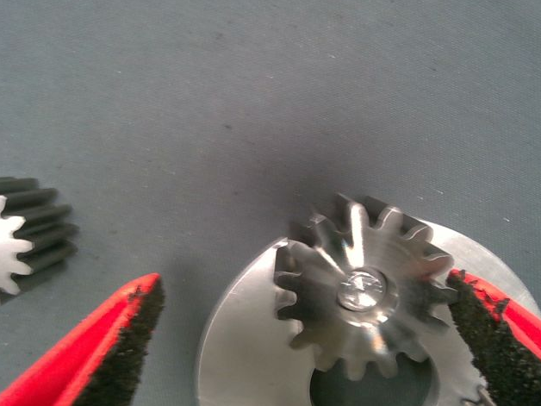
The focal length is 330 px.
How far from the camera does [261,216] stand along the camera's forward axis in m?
0.126

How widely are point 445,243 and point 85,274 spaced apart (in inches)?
5.46

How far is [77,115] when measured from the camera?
4.79 inches

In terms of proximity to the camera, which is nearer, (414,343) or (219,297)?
(414,343)

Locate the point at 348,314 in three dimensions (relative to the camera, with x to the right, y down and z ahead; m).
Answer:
(0.021, 0.030, 0.088)

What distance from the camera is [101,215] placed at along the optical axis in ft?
0.417

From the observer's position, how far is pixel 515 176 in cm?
12.4

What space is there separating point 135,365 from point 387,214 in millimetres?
70

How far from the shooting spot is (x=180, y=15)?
0.116 metres

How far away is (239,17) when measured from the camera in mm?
116

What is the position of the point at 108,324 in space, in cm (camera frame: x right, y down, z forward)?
(-3.6, 2.7, 7.4)

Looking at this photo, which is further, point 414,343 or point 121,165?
point 121,165

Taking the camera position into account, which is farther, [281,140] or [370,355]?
[281,140]

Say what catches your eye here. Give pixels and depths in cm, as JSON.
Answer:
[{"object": "larger gear", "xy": [363, 284], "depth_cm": 8.7}]

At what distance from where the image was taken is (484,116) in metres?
0.121

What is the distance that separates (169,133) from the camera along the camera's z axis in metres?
0.122

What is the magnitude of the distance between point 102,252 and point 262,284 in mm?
63

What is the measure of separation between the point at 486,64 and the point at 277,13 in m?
0.078
